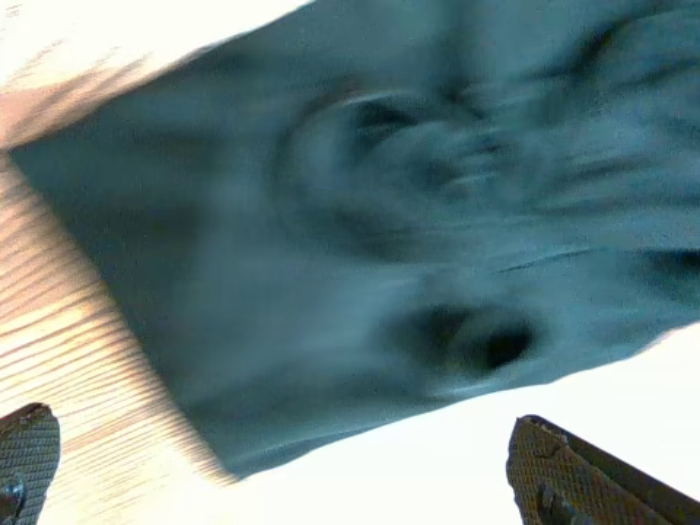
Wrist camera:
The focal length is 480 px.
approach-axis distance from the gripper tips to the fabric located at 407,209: 13.7 cm
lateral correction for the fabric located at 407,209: Right
